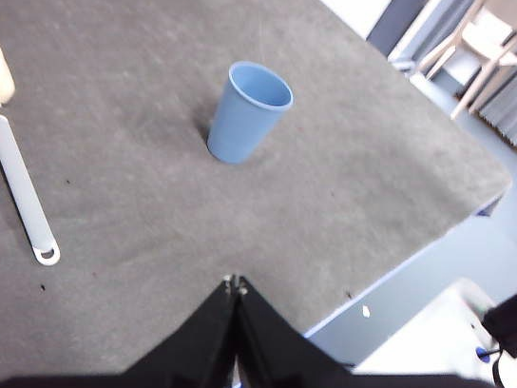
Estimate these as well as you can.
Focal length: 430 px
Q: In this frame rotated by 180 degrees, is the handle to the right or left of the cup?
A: right
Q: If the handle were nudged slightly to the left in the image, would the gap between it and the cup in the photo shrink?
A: no
